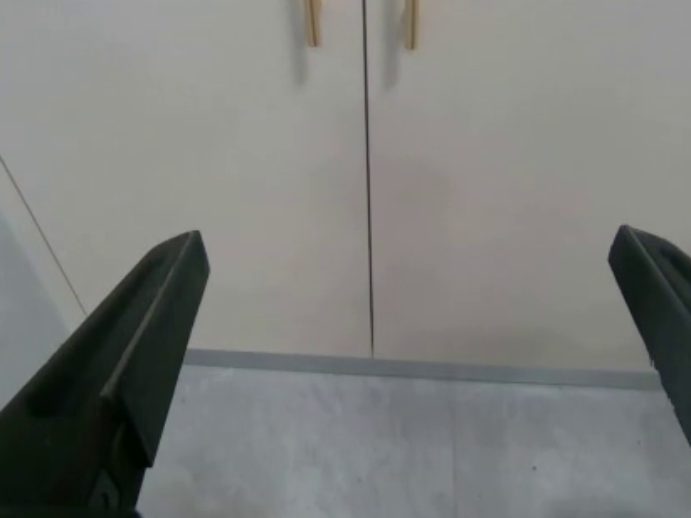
| extra depth of the point at (281, 434) over the point at (296, 120) | 10.5 in |
| the point at (510, 21)–the point at (668, 219) distance | 11.3 in |
| camera distance difference the point at (276, 495) vs the point at (73, 66) | 8.4 in |
| depth at the point at (454, 337) | 28.7 in |
